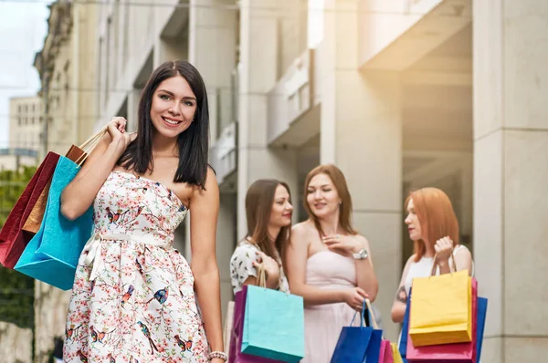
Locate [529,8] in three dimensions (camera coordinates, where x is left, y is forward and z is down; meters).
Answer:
(-1.84, 11.25, -1.25)

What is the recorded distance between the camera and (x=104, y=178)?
6.39 meters

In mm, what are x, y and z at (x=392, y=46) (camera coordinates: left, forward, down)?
(-1204, 15919, -1371)

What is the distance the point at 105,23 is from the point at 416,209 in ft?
22.8

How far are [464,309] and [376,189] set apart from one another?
755 cm

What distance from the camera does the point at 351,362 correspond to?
31.2 feet

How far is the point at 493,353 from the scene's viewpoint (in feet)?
36.5

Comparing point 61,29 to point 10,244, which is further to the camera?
point 61,29

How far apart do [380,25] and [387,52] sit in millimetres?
307

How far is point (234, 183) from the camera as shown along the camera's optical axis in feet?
52.7

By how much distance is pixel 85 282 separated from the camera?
20.8ft

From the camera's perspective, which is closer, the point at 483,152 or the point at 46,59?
the point at 483,152

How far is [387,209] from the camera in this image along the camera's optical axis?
16605 millimetres

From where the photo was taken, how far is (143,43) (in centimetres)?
1700

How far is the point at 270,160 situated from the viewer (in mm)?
16546

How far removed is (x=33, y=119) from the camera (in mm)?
16039

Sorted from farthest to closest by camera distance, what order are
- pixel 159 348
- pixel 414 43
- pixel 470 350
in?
pixel 414 43 > pixel 470 350 > pixel 159 348

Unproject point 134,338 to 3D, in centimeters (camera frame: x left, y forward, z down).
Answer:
(56, 630, 63)

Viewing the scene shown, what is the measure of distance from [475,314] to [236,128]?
7462 mm

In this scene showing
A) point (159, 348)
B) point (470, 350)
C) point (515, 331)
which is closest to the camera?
point (159, 348)

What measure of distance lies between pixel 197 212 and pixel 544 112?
508 cm

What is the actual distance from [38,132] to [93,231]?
977 centimetres

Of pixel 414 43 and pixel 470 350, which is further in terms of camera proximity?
pixel 414 43
